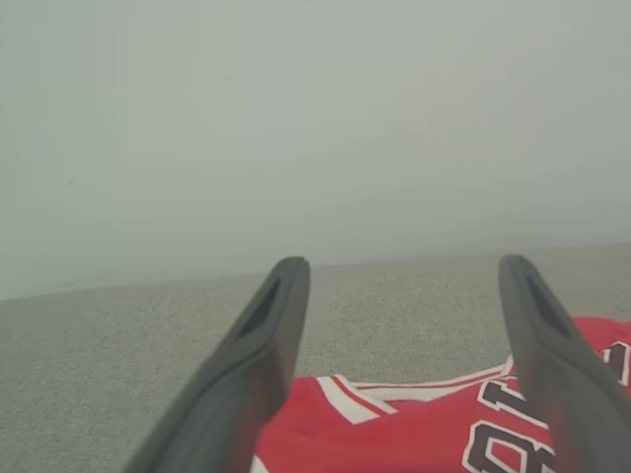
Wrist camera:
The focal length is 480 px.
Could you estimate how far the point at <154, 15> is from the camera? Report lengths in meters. 0.567 m.
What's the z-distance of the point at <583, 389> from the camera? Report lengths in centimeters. 6.4 cm.
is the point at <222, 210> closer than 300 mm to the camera No.
